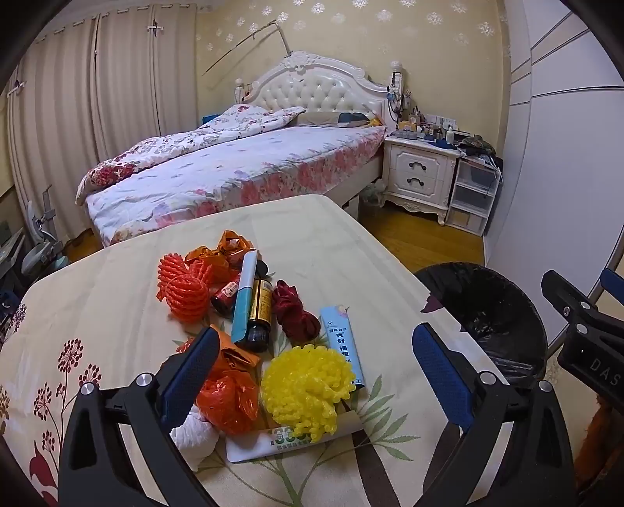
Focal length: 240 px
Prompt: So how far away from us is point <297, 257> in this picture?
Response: 0.29 m

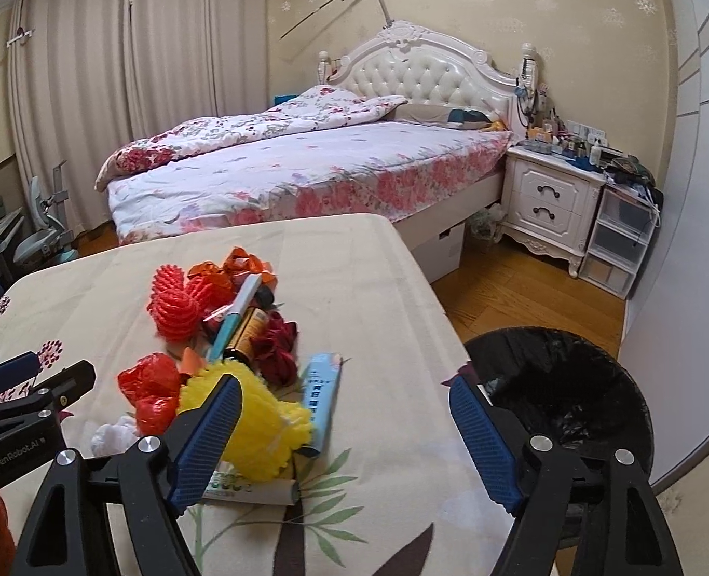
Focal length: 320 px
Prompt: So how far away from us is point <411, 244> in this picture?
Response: 1.12 m

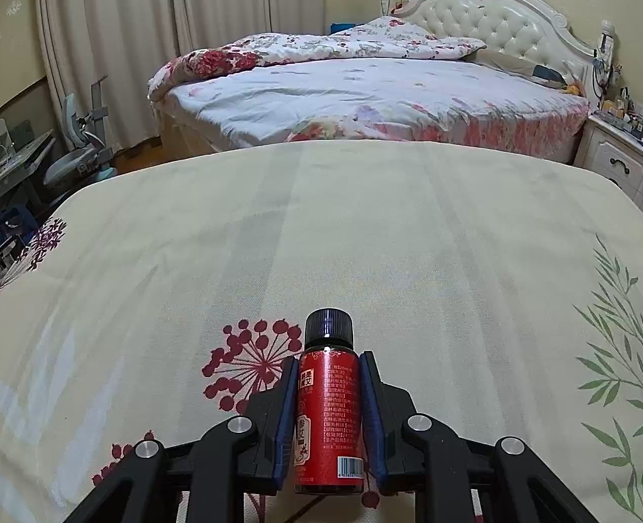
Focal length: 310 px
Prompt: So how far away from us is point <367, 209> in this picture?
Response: 0.22 m

